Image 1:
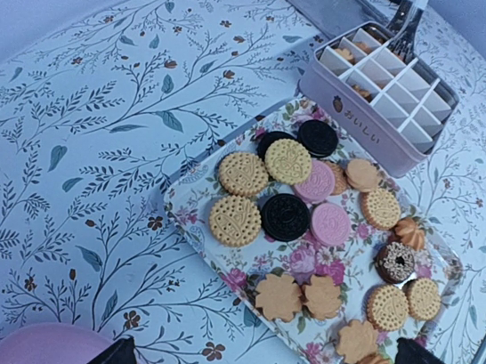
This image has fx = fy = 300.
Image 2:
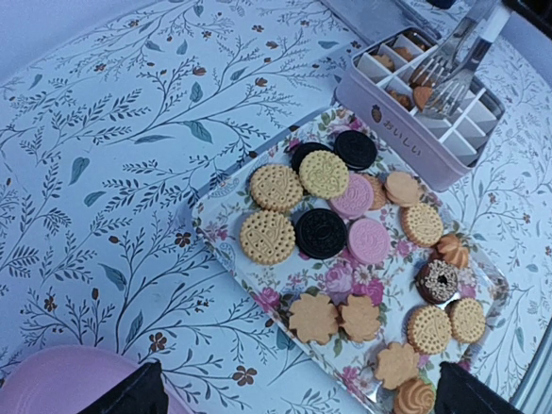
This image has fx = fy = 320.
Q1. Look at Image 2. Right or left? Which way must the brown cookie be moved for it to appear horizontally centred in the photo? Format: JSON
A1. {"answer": "left"}

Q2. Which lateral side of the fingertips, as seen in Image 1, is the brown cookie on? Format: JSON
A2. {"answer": "right"}

